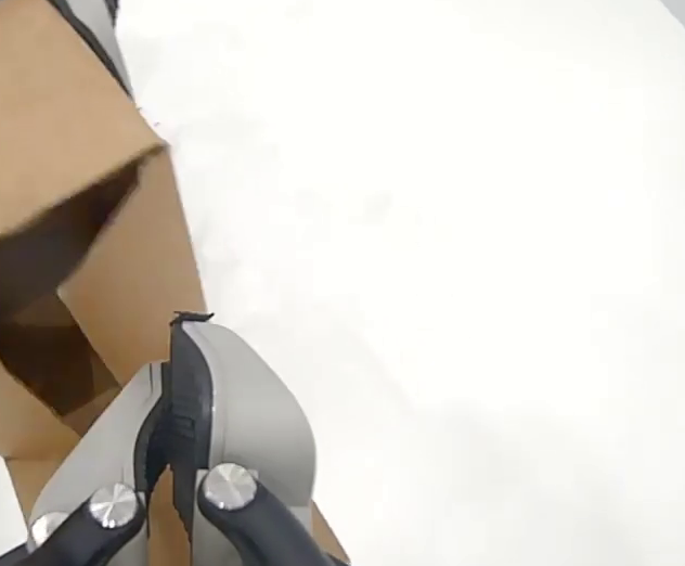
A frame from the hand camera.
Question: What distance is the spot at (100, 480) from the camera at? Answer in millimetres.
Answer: 77 mm.

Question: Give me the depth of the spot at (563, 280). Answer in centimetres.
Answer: 32.1 cm.

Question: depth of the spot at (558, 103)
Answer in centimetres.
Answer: 37.5 cm.

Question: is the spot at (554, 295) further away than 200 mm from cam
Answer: Yes.

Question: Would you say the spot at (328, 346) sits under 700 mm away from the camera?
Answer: Yes.

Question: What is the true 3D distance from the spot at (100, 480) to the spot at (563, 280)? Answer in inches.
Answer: 11.5 in.

